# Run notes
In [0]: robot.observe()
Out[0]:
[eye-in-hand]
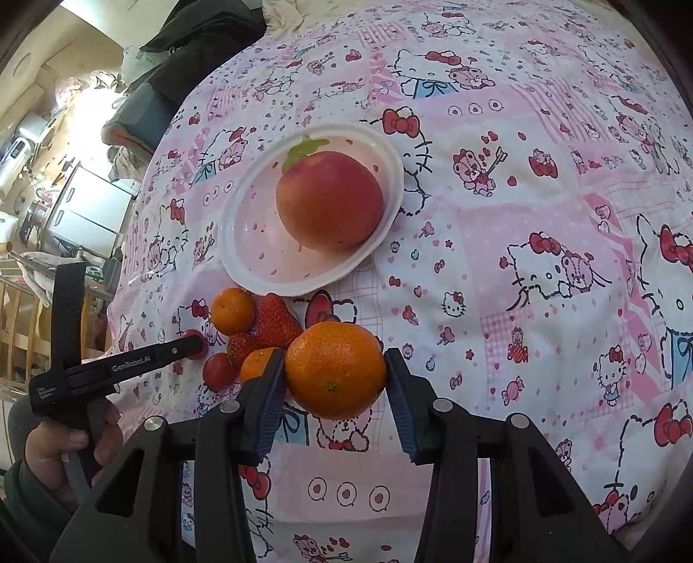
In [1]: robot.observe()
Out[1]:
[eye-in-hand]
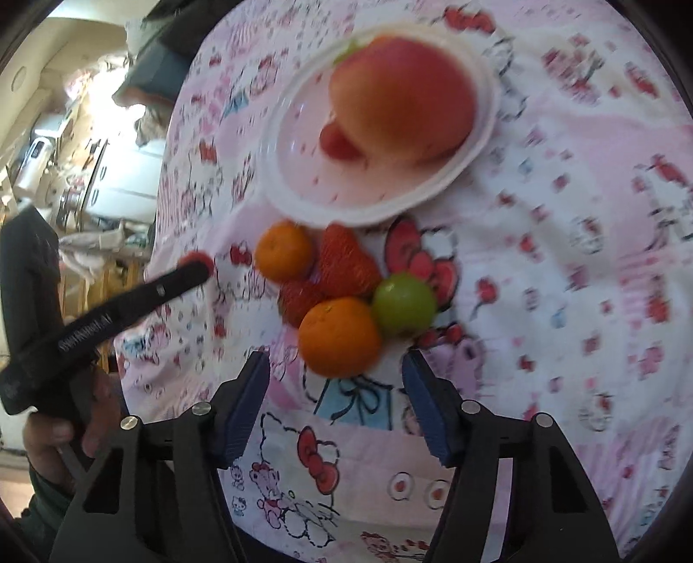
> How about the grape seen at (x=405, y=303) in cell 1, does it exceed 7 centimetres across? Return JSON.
{"value": false}
